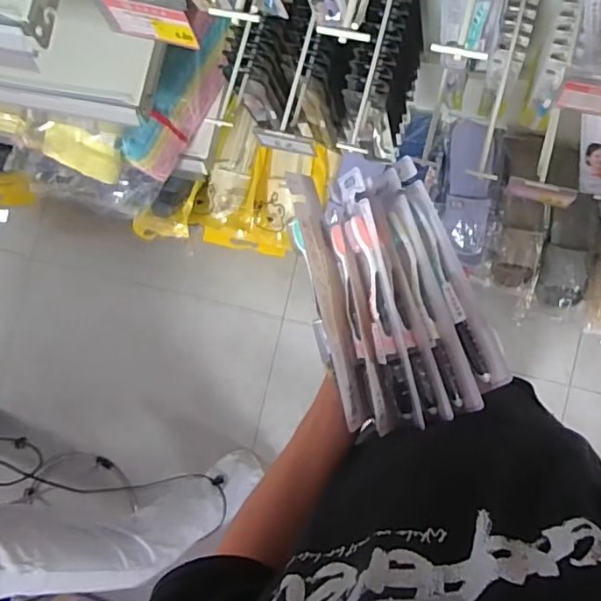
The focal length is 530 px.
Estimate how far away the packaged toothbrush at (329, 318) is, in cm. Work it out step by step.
Edges: (297, 173), (360, 428)
True span parallel to the image plane ~ 24.0 cm
Span in the image = sqrt((360 - 297)**2 + (428 - 173)**2) = 263 px
Distance = focal length * true span / span in the image = 530 * 24.0 / 263 = 48.4 cm
